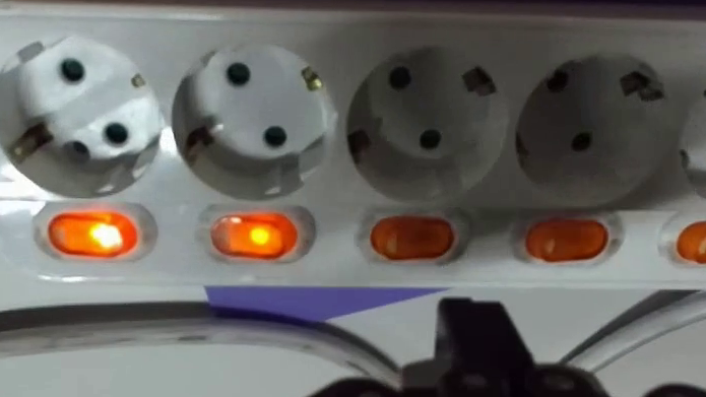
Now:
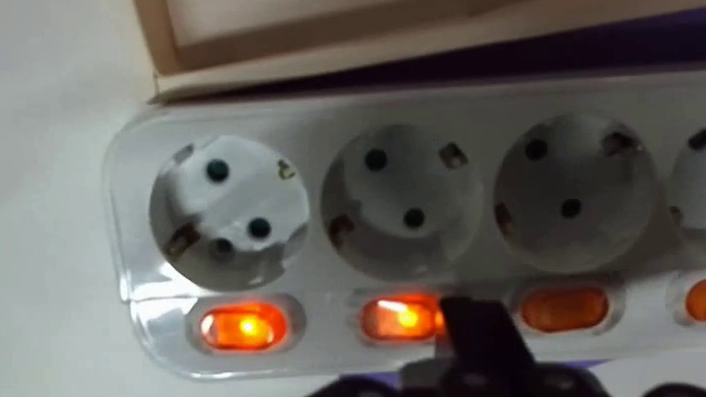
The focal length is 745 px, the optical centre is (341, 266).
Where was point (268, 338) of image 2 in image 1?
[118, 246]
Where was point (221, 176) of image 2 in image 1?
[77, 76]
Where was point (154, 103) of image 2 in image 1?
out of view
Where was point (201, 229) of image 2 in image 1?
[54, 130]
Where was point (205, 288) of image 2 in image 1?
[52, 193]
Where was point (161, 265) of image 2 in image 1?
[4, 166]
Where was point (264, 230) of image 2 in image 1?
[121, 136]
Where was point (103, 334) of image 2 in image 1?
out of view
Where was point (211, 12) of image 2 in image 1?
out of view
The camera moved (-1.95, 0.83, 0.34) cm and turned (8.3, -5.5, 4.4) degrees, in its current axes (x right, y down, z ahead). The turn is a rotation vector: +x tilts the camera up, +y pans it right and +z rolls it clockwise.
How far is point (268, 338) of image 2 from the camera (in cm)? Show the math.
Match in image 1: (118, 246)
Lens distortion: small
Corrected for the turn = (118, 246) rotated by (-8.3, 5.5, -4.4) degrees = (196, 368)
Parallax in x = 196 - 268 = -72 px
Pixels from centre = 196 - 341 = -145 px
Depth = (focal length · move right - pixels from centre · move ahead) / parallax = (745 · (-1.95) - (-145) · 0.34) / (-72) = (-1452.75 - (-49.3)) / (-72) = -1403.45 / (-72) = 19.5 cm
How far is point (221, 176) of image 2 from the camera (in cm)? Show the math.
Match in image 1: (77, 76)
Lens distortion: small
Corrected for the turn = (77, 76) rotated by (-8.3, 5.5, -4.4) degrees = (151, 208)
Parallax in x = 151 - 221 = -70 px
Pixels from centre = 151 - 341 = -190 px
Depth = (focal length · move right - pixels from centre · move ahead) / parallax = (745 · (-1.95) - (-190) · 0.34) / (-70) = (-1452.75 - (-64.6)) / (-70) = -1388.15 / (-70) = 19.8 cm
